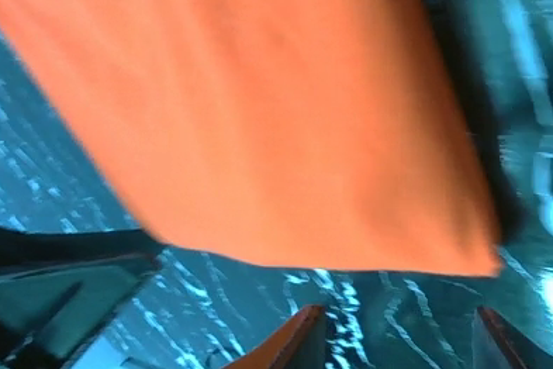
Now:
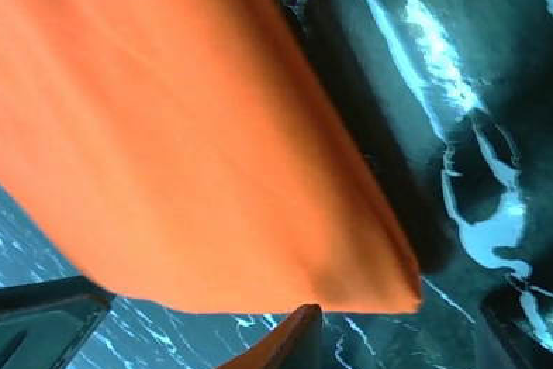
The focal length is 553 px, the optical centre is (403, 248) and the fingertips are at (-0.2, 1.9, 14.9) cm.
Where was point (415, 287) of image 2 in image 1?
[497, 254]
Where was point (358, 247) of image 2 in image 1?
[450, 214]
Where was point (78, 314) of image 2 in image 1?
[131, 271]
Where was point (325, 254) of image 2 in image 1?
[419, 218]
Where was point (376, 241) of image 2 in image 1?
[470, 210]
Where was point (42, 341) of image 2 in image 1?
[96, 293]
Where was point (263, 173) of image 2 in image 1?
[374, 143]
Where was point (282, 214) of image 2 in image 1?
[383, 181]
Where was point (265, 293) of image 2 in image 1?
[347, 251]
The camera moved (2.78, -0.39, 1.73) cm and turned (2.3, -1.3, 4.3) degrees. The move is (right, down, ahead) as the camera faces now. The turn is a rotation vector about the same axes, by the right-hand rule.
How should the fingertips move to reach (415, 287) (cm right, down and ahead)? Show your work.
Match in image 1: (497, 254)
Lens distortion: small
Corrected for the turn = (497, 254) rotated by (-2.3, 1.3, -4.3) degrees = (511, 269)
Disparity in x = 511 - 415 = 96 px
Pixels from centre = 511 - 403 = 108 px
Depth = (focal length · move right - pixels from centre · move ahead) / disparity = (553 · 2.78 - 108 · 1.73) / 96 = (1537.34 - 186.84) / 96 = 1350.5 / 96 = 14.1 cm
Right of the camera = (x - centre x) · depth / focal length = (415 - 403) · 14.1 / 553 = 0.3 cm
Down from the camera = (y - centre y) · depth / focal length = (287 - 248) · 14.1 / 553 = 1.0 cm
Offset = (right, down, depth) - fingertips = (0.3, 1.0, 14.1) - (-0.2, 1.9, 14.9) = (0.5, -0.9, -0.8) cm
Between the fingers? maybe
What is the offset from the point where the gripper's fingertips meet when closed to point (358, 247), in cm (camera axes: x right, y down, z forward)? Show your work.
Match in image 1: (450, 214)
Lens distortion: small
Corrected for the turn = (450, 214) rotated by (-2.3, 1.3, -4.3) degrees = (461, 232)
Disparity in x = 461 - 358 = 103 px
Pixels from centre = 461 - 403 = 58 px
Depth = (focal length · move right - pixels from centre · move ahead) / disparity = (553 · 2.78 - 58 · 1.73) / 103 = (1537.34 - 100.34) / 103 = 1437 / 103 = 14.0 cm
Right of the camera = (x - centre x) · depth / focal length = (358 - 403) · 14.0 / 553 = -1.1 cm
Down from the camera = (y - centre y) · depth / focal length = (247 - 248) · 14.0 / 553 = 0.0 cm
Offset = (right, down, depth) - fingertips = (-1.1, 0.0, 14.0) - (-0.2, 1.9, 14.9) = (-0.9, -1.9, -0.9) cm
Between the fingers? no
